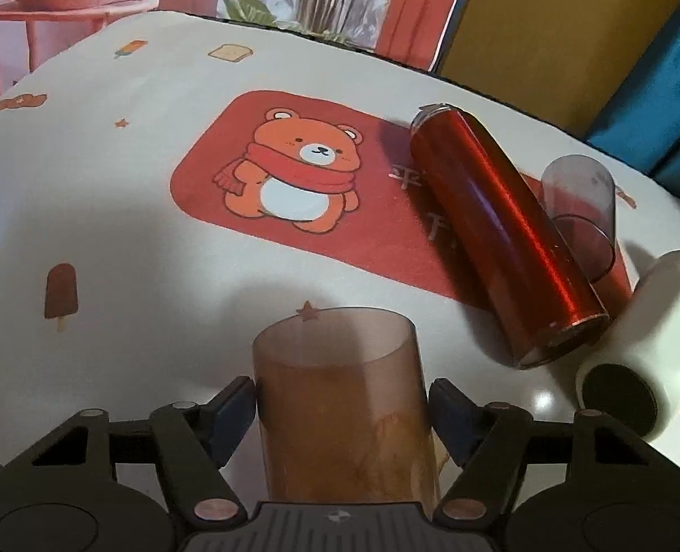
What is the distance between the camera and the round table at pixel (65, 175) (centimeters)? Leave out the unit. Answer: 23.6
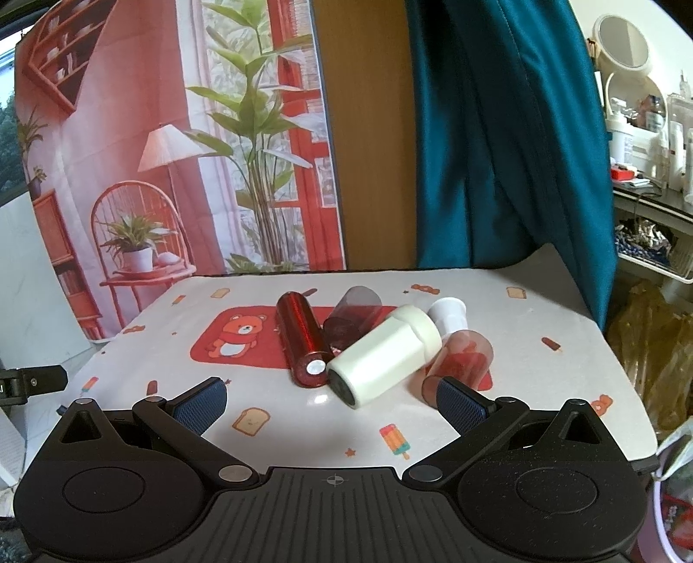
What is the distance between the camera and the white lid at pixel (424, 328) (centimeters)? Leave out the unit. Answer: 37.7
